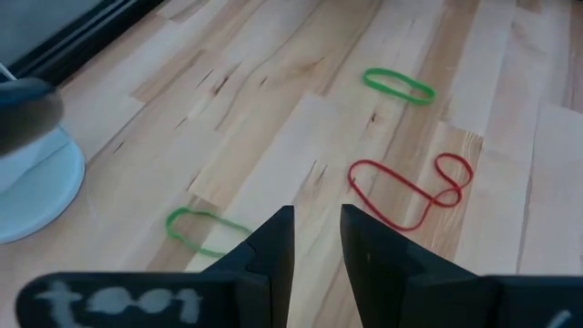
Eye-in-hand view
How far does the point at (202, 131) sit from the point at (518, 21)? Report lengths in cm. Round it. Number only. 41
Tell me the distance from the viewpoint to the point at (157, 260). Report lengths in cm. Round it. Number only. 22
I need to know which of the point at (518, 21) and the point at (219, 170) is farther from the camera. point at (518, 21)
Tell me if the point at (202, 131) is farther away than the point at (382, 246). Write 1 for yes and 0 for no. 1
How far does the point at (392, 79) lie from the point of view of this shot? Report lengths in cm. Round it. Number only. 31
